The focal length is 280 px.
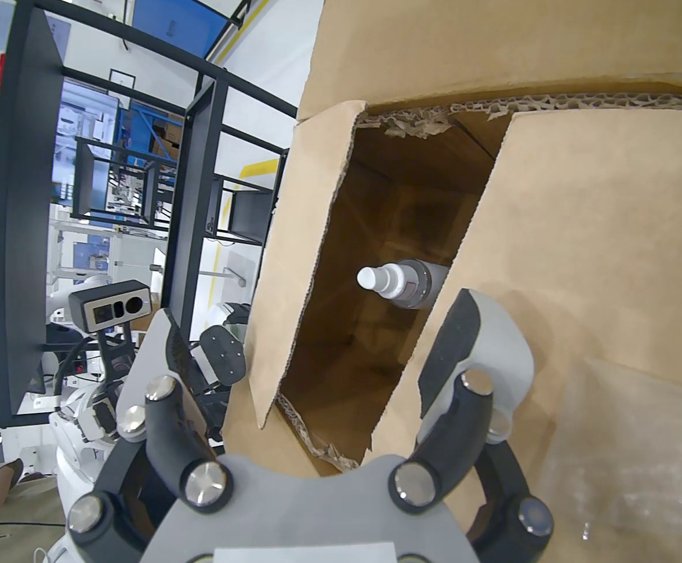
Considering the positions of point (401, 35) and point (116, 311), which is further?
point (116, 311)

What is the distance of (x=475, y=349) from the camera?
79 millimetres

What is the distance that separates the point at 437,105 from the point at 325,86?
11.6cm

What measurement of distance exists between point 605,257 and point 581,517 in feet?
0.262

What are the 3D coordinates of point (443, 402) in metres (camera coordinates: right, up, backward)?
(0.027, -0.032, -0.075)

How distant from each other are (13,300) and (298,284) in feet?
2.073

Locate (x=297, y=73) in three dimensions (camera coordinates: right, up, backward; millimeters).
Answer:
(-269, 1280, -1664)

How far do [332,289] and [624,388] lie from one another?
0.244 metres

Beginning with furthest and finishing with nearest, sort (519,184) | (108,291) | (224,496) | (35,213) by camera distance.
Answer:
(35,213) > (108,291) > (519,184) > (224,496)

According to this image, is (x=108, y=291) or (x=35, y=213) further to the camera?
(x=35, y=213)

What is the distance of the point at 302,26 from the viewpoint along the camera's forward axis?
5.503ft

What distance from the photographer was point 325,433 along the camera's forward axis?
226 mm

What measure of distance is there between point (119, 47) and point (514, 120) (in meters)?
3.662

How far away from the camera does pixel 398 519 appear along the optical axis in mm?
53

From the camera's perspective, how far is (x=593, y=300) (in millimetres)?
86

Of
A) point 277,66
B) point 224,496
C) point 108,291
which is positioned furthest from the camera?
point 277,66

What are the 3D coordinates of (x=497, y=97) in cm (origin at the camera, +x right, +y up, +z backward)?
(6.6, 7.6, -11.5)

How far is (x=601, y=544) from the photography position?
77mm

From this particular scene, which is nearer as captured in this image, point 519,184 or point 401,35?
point 519,184

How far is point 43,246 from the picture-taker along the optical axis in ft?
1.920

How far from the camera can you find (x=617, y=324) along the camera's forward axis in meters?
0.081

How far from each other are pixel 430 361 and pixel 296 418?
0.591 feet

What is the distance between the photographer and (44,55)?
427 millimetres
